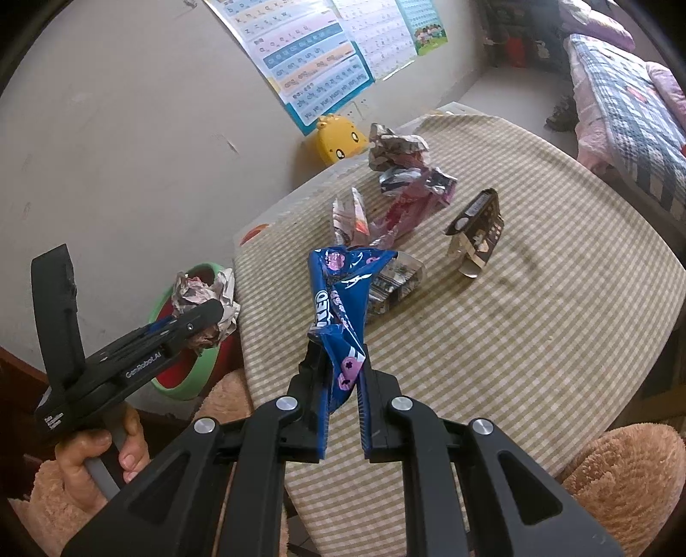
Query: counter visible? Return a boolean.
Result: true
